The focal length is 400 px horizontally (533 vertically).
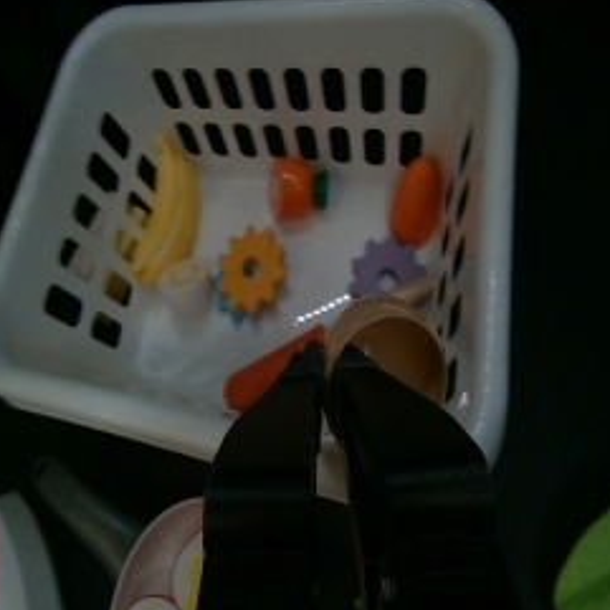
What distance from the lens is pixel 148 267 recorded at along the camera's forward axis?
307 mm

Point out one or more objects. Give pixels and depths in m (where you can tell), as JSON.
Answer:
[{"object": "purple gear", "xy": [385, 269], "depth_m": 0.281}, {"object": "yellow banana", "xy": [163, 206], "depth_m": 0.313}, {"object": "eggshell", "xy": [385, 358]}, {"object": "orange gear", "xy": [251, 272]}]

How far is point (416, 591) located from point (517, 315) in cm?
24.1

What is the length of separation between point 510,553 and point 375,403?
0.193 m

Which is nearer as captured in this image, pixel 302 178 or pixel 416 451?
pixel 416 451

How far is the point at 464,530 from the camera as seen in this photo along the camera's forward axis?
2.80 inches

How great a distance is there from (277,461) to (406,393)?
0.037 metres

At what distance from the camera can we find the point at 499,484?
9.54 inches

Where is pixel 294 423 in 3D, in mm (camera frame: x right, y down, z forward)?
(-2, 20, 89)

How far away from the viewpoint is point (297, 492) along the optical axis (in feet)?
0.234

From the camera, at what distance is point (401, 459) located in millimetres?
76

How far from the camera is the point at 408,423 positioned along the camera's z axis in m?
0.086

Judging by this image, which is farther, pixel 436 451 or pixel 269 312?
pixel 269 312

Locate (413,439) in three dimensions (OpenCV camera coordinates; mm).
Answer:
(22, 21, 81)

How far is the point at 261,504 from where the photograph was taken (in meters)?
0.071

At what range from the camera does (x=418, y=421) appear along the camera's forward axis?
0.086 metres
